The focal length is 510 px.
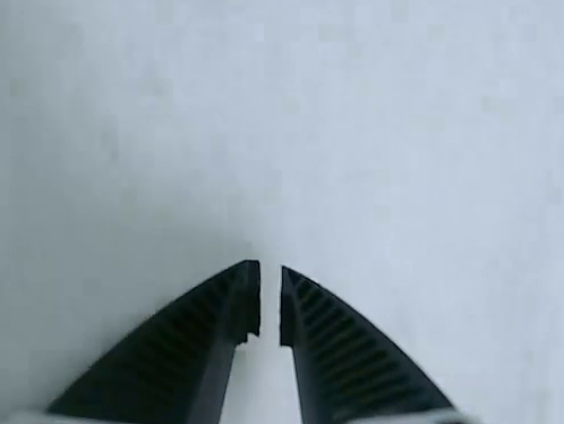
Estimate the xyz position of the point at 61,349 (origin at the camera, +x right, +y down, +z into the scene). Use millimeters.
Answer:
(-55, 34, 130)

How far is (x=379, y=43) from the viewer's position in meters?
0.14

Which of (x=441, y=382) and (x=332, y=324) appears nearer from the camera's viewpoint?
(x=332, y=324)

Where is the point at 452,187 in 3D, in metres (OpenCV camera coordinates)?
(0.048, -0.007, 0.141)

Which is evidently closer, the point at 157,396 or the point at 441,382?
the point at 157,396

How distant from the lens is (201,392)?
0.09 m

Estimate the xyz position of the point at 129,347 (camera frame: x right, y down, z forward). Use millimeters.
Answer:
(-29, 26, 99)

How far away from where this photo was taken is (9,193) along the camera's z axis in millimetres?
132

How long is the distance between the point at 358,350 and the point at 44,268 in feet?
0.27

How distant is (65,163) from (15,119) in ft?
0.06

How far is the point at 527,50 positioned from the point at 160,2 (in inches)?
4.13

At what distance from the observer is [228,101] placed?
139 millimetres

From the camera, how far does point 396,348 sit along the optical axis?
3.90 inches

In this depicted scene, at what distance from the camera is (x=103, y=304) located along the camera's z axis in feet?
0.43

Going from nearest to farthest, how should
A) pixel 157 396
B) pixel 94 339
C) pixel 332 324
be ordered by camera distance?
1. pixel 157 396
2. pixel 332 324
3. pixel 94 339

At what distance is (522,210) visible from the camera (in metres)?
0.14

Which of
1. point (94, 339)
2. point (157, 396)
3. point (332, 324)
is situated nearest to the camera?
point (157, 396)

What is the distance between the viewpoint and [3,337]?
0.424 ft

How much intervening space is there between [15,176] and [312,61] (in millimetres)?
84

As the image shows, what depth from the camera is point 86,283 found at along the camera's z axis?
13.2 cm

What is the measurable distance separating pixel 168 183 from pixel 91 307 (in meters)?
0.04

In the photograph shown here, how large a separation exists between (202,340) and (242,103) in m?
0.07

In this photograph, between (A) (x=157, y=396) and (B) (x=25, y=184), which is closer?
(A) (x=157, y=396)
